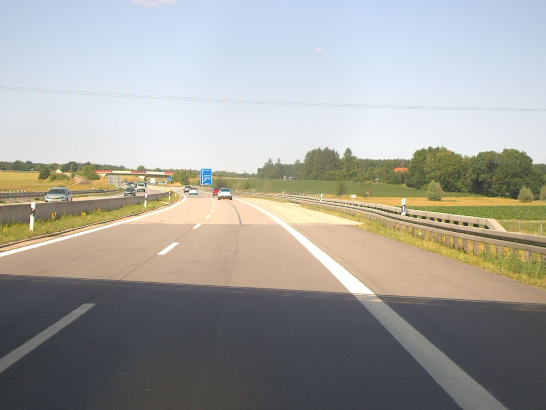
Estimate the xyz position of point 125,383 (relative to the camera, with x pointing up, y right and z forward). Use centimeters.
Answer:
(-139, -115, 913)

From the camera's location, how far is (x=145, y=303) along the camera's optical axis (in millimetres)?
15634

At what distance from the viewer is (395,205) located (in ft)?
159

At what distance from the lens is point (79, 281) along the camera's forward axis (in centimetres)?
1921

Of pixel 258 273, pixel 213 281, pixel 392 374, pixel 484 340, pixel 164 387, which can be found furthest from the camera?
pixel 258 273

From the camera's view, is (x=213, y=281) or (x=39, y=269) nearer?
(x=213, y=281)

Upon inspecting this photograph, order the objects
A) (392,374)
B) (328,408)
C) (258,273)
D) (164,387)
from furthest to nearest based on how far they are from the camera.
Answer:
(258,273) > (392,374) > (164,387) > (328,408)

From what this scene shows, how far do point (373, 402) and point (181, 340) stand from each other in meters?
3.71

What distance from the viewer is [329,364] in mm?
10249

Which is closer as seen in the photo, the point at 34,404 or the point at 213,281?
the point at 34,404

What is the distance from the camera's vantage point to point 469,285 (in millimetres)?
18890

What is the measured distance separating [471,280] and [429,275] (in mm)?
1286

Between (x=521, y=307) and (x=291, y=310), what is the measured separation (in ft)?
10.00

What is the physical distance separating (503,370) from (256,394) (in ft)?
8.26

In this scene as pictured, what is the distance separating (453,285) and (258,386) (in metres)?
10.3

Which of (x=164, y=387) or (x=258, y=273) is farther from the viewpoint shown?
(x=258, y=273)

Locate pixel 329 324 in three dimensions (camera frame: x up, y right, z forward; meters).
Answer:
(-1.35, 0.64, 13.34)

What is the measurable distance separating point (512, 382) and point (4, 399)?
13.1ft

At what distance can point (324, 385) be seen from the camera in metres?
9.11

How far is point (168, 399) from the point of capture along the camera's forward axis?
855 cm

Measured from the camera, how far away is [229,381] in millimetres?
9438

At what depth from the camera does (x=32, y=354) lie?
1079cm

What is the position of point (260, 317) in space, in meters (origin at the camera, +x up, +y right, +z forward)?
(-1.35, -0.15, 14.16)
